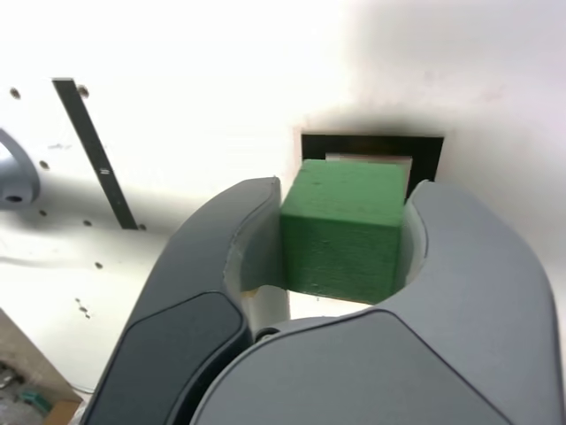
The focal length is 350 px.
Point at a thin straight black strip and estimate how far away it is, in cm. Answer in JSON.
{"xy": [65, 86], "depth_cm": 26.3}
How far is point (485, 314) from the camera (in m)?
0.060
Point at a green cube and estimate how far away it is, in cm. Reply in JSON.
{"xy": [342, 205], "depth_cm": 11.2}
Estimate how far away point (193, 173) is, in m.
0.292
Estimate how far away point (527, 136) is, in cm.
22.0
